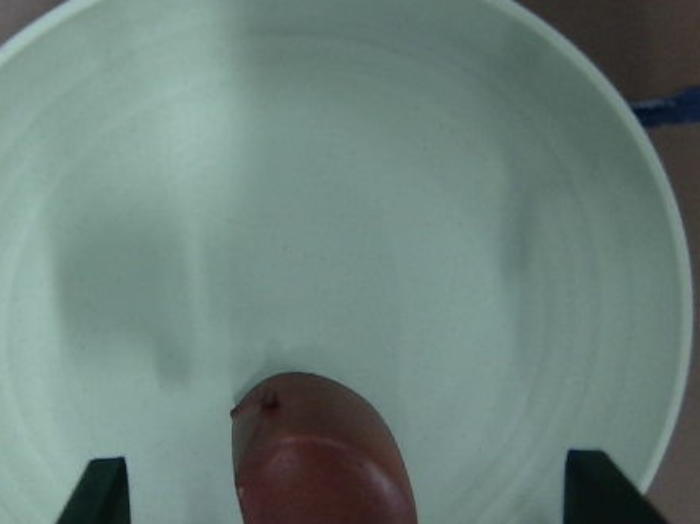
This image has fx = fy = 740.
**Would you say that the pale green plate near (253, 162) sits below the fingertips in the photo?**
No.

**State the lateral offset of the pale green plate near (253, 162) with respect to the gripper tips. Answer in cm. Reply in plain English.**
About 2.0 cm to the left.

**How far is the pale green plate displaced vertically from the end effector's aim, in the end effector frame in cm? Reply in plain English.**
A correction of 6.7 cm up.

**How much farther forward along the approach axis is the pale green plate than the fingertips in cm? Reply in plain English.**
About 3.1 cm, forward only.

